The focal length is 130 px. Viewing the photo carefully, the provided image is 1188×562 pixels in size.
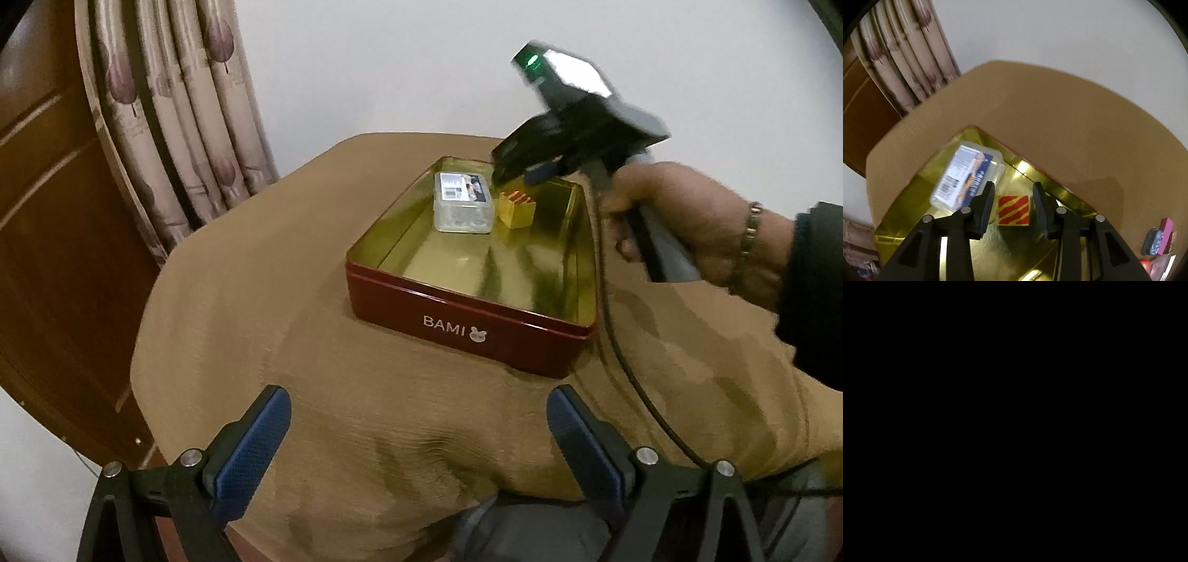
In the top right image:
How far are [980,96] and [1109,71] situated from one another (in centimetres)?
36.0

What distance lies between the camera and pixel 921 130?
0.240 meters

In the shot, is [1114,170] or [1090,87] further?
[1090,87]

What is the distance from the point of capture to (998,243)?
127mm

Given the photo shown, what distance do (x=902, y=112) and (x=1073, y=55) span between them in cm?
89.2

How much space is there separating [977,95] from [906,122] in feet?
0.667

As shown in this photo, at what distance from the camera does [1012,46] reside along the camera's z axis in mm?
410

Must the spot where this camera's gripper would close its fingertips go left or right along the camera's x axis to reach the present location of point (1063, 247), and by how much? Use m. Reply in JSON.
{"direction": "right", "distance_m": 0.023}

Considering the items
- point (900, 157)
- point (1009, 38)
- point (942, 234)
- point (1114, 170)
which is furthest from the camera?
point (1009, 38)

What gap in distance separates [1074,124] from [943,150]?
0.702ft

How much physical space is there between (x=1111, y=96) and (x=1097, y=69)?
0.113 metres

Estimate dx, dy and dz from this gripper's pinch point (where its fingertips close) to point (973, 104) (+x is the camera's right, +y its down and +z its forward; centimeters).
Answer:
(-8.3, -12.9, 13.0)

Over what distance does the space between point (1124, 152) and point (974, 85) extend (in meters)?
0.362

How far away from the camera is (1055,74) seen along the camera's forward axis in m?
0.304

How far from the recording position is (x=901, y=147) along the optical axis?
22.4 cm

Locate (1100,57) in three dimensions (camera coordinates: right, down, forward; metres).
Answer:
(0.243, -0.257, 0.246)

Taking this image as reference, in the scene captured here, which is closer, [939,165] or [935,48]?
[939,165]

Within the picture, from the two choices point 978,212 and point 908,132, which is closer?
point 978,212

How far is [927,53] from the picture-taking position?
44.2cm

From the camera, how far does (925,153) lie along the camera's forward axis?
204 mm

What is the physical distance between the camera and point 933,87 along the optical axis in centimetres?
58.4

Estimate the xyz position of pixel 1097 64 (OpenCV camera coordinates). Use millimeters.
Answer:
(244, -243, 269)

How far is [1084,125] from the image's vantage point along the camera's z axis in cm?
21.4

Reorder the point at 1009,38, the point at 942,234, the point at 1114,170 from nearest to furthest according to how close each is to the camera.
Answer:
the point at 942,234 < the point at 1114,170 < the point at 1009,38

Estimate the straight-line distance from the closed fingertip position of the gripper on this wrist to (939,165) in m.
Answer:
0.110

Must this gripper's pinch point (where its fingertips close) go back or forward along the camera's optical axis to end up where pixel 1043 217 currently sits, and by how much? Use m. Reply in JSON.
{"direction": "back", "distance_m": 0.049}

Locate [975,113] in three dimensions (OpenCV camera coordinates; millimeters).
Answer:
(-73, -69, 244)
